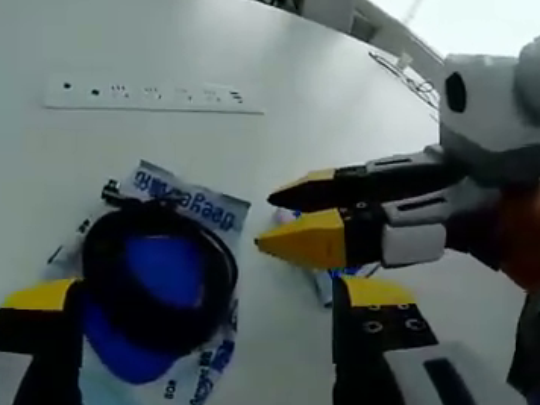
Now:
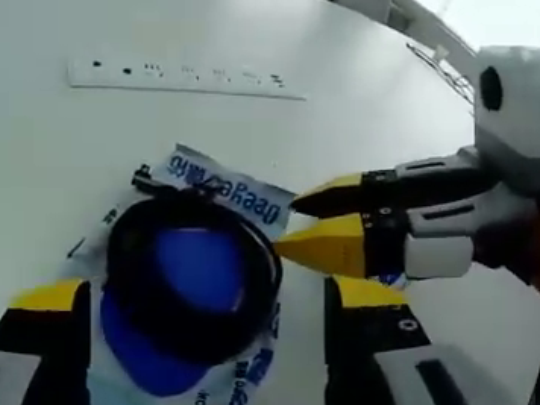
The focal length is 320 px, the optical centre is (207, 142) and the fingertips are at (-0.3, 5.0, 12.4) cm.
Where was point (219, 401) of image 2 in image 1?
[187, 387]
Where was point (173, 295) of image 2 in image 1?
[143, 293]
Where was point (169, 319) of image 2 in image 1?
[138, 314]
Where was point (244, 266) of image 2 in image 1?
[204, 267]
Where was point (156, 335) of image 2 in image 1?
[128, 329]
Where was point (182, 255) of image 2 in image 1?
[149, 259]
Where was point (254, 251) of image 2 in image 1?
[212, 254]
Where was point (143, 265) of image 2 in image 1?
[115, 268]
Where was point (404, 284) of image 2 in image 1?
[370, 272]
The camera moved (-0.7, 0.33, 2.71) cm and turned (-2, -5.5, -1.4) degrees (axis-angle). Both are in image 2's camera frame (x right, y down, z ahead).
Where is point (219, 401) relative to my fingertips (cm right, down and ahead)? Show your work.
Match in image 1: (187, 387)
Lens distortion: too large to triangulate
Estimated depth ≈ 13.1 cm
Right of the camera ≈ 0.6 cm
Down from the camera ≈ 14.0 cm
From the fingertips = (right, down, depth) − fingertips = (0.6, 14.0, 13.1) − (-0.3, 5.0, 12.4) = (0.9, 9.0, 0.7) cm
Between the fingers? no
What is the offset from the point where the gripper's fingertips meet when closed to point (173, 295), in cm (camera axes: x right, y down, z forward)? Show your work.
Match in image 1: (143, 293)
Lens distortion: too large to triangulate
Estimated depth ≈ 15.7 cm
Right of the camera ≈ -1.8 cm
Down from the camera ≈ 8.2 cm
From the fingertips = (right, down, depth) − fingertips = (-1.8, 8.2, 15.7) − (-0.3, 5.0, 12.4) = (-1.5, 3.2, 3.3) cm
Between the fingers? no
